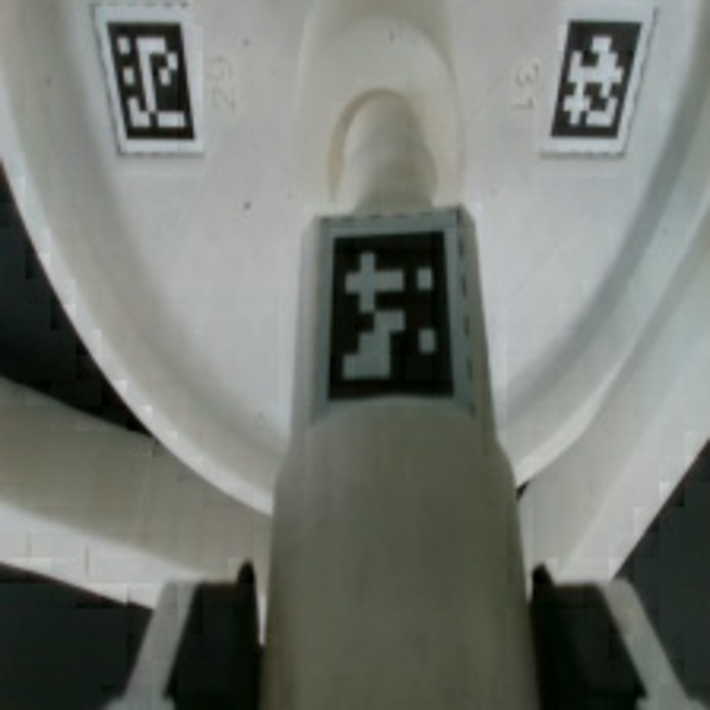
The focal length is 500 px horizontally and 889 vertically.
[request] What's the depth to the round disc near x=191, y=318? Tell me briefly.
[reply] I'd estimate 177 millimetres.
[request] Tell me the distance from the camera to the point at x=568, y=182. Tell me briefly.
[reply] About 157 millimetres from the camera.
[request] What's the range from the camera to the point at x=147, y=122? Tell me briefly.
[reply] Close to 149 millimetres.
